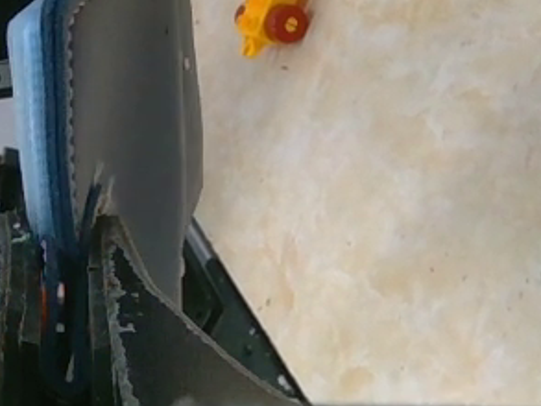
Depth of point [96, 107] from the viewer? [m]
0.129 metres
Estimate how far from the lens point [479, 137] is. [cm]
41.1 centimetres
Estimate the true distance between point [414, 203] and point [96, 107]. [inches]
12.6 inches
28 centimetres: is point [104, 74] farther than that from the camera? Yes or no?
No
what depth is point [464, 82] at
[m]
0.430 metres
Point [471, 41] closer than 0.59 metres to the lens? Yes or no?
Yes
